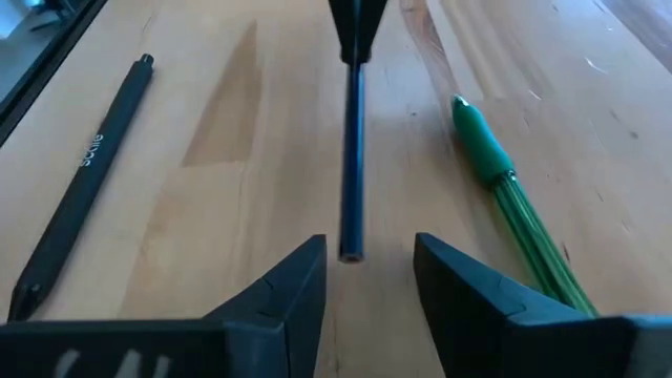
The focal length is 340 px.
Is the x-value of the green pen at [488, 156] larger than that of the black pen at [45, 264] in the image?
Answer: Yes
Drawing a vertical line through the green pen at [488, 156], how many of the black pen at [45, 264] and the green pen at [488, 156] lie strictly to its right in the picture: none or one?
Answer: None
